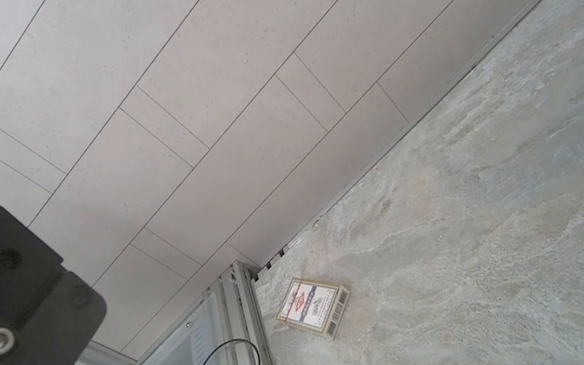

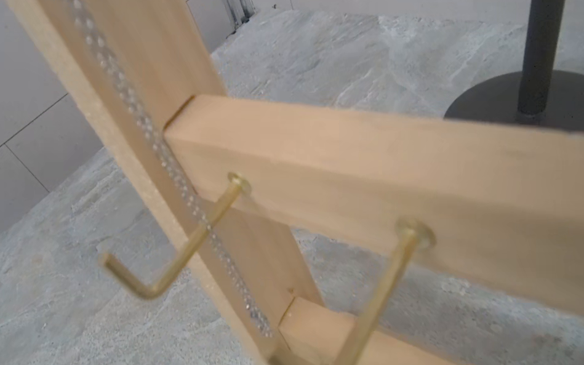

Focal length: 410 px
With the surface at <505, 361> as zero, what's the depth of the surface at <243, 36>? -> roughly 36.7 cm
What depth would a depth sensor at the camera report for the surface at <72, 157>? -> roughly 55.0 cm
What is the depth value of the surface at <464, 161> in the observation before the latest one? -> roughly 50.5 cm
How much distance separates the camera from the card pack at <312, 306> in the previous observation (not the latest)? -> roughly 52.0 cm
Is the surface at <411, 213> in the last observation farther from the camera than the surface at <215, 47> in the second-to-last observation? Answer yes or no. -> no
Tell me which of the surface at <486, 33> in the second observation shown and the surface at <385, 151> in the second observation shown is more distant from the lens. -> the surface at <486, 33> in the second observation shown
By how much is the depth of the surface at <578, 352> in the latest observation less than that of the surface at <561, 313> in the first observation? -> 13.5 cm
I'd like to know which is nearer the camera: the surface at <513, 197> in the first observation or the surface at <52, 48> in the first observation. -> the surface at <513, 197> in the first observation
